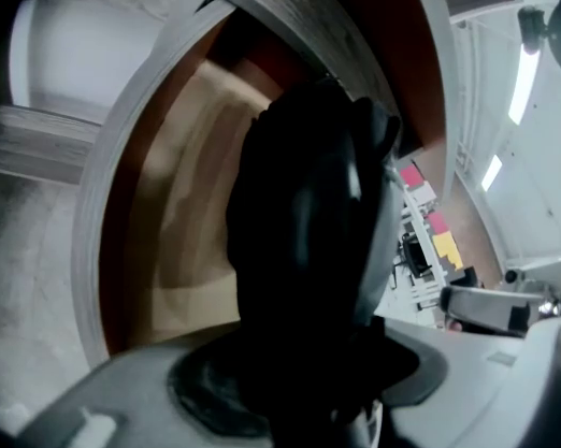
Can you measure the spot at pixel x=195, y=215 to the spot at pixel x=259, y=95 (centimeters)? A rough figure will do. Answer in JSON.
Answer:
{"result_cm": 12}
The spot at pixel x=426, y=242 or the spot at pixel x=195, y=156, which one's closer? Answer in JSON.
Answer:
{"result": "spot at pixel x=195, y=156"}
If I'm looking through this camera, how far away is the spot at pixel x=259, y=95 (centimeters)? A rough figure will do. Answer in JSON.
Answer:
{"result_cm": 13}
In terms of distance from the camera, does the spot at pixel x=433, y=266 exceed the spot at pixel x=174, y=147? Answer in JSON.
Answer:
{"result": true}
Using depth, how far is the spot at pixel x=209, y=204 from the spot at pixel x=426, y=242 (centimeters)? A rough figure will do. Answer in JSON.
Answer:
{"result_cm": 235}
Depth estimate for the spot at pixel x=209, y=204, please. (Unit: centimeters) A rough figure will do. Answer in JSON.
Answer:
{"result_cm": 11}
